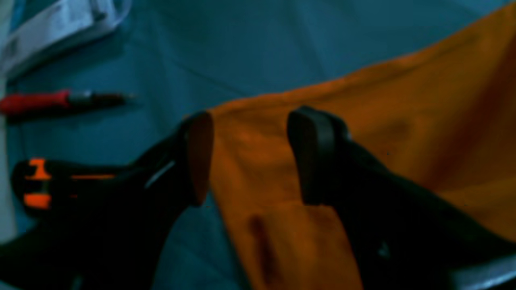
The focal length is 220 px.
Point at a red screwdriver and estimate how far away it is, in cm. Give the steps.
Position in the image: (18, 104)
Edge pixels: (65, 89), (67, 109)
Span in the image = sqrt((67 - 65)^2 + (109 - 89)^2) = 20 px
True span: about 1.8 cm
Depth = focal length * true span / span in the image = 220 * 1.8 / 20 = 19.8 cm
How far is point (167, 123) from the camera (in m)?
0.198
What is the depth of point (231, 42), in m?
0.210
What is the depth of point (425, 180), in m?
0.172
